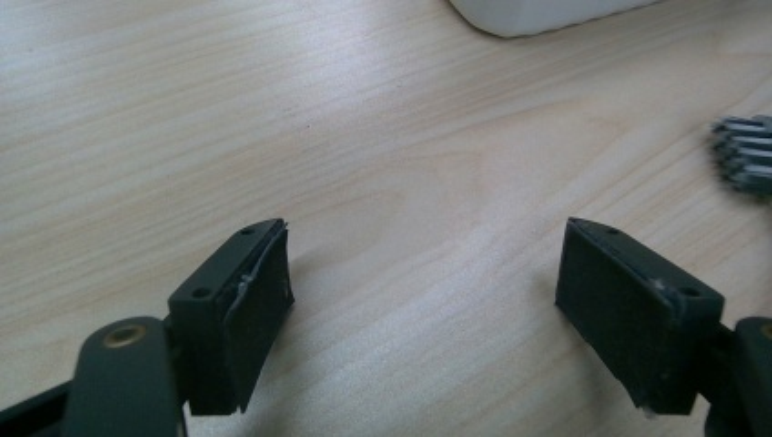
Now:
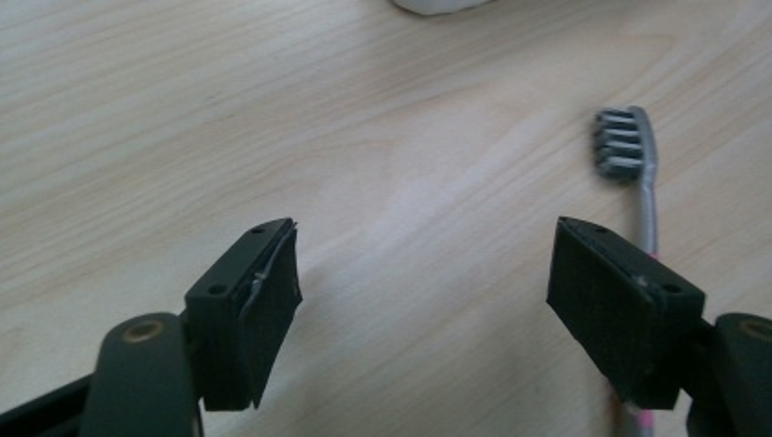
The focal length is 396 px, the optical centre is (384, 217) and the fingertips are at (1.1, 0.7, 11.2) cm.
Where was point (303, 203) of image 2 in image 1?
[386, 213]
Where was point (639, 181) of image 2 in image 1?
out of view
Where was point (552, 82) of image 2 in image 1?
[652, 98]
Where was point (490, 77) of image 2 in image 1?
[582, 93]
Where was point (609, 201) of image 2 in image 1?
[747, 219]
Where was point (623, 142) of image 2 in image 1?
[759, 150]
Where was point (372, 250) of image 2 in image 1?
[466, 265]
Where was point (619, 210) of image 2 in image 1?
[762, 230]
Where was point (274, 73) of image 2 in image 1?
[352, 88]
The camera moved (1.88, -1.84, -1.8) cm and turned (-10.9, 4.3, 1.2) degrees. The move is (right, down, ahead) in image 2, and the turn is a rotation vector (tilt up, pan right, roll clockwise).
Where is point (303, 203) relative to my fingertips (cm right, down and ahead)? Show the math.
Match in image 1: (386, 213)
Lens distortion: small
Corrected for the turn = (386, 213) rotated by (10.9, -4.3, -1.2) degrees = (355, 137)
Shift in y = 137 - 203 = -66 px
Pixels from centre = 137 - 217 = -80 px
Depth = (focal length * move down - pixels from centre * move ahead) / shift = (396 * (-1.84) - (-80) * (-1.8)) / (-66) = (-728.64 - 144) / (-66) = -872.64 / (-66) = 13.2 cm
Right of the camera = (x - centre x) * depth / focal length = (303 - 384) * 13.2 / 396 = -2.7 cm
Down from the camera = (y - centre y) * depth / focal length = (203 - 217) * 13.2 / 396 = -0.5 cm
Offset = (right, down, depth) - fingertips = (-2.7, -0.5, 13.2) - (1.1, 0.7, 11.2) = (-3.8, -1.2, 2.0) cm
If I closed now, would that point be between the fingertips? no
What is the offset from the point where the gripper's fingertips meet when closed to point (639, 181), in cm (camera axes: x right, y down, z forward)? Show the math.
Match in image 1: out of view, so can't triangulate
Depth ≈ 13.5 cm
Right of the camera = (x - centre x) * depth / focal length = (639 - 384) * 13.5 / 396 = 8.7 cm
Down from the camera = (y - centre y) * depth / focal length = (181 - 217) * 13.5 / 396 = -1.2 cm
Offset = (right, down, depth) - fingertips = (8.7, -1.2, 13.5) - (1.1, 0.7, 11.2) = (7.6, -1.9, 2.3) cm
If I closed now, would that point be between the fingertips? no
